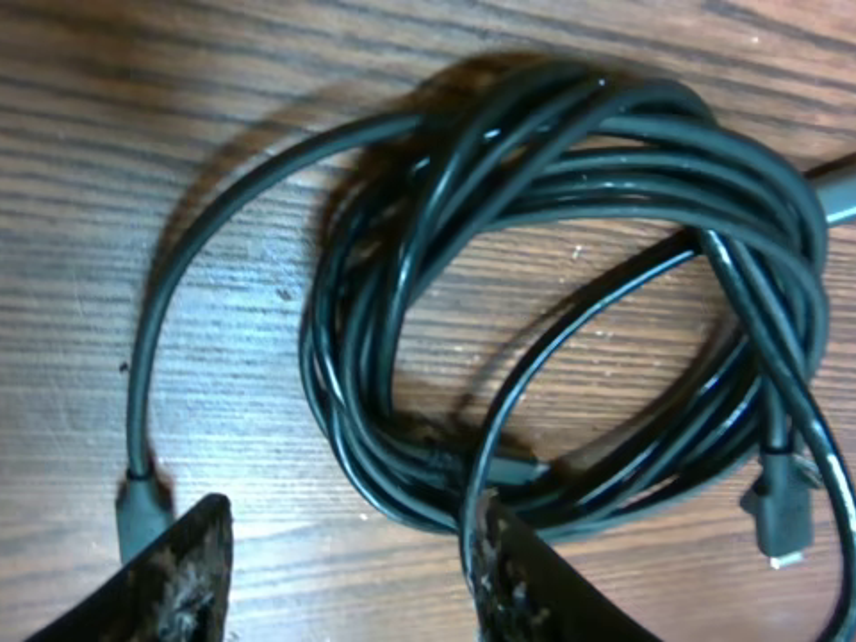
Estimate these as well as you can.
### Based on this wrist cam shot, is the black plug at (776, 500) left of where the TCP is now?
No

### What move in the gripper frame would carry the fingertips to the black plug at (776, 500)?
10.2 cm to the right, 2.7 cm down, 3.5 cm forward

